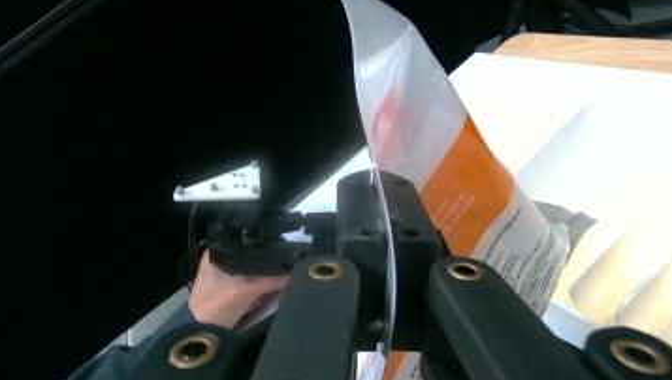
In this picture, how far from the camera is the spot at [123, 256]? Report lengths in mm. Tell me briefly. The spot at [123, 256] sits 1123 millimetres from the camera.
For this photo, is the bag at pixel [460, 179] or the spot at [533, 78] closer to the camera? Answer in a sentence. Comparing the bag at pixel [460, 179] with the spot at [533, 78], the nearer to the camera is the bag at pixel [460, 179].
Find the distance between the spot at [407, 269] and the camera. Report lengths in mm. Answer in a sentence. The spot at [407, 269] has a depth from the camera of 80 millimetres.
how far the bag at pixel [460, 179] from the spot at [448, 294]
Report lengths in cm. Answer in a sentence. As the crow flies, the bag at pixel [460, 179] to the spot at [448, 294] is 8 centimetres.
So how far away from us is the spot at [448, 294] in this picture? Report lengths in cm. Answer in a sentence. Measured from the camera, the spot at [448, 294] is 7 centimetres away.
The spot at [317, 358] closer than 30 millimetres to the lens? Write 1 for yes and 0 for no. 0
